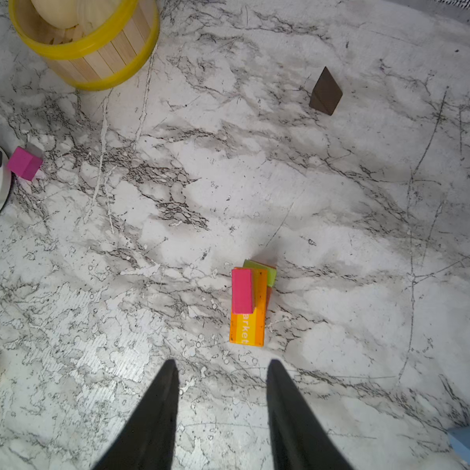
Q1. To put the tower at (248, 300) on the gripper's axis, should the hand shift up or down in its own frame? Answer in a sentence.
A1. For pointing at the tower at (248, 300), the required vertical shift in the gripper's frame is down.

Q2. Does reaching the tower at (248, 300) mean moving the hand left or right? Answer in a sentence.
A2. Relative to the gripper, the tower at (248, 300) is on the right.

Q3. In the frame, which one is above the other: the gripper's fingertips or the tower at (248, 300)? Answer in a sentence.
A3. The tower at (248, 300) appears above the gripper's fingertips in the frame.

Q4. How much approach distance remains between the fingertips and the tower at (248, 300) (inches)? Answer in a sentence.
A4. Measured along the approach axis, the fingertips are short of the tower at (248, 300) by 3.3 in.

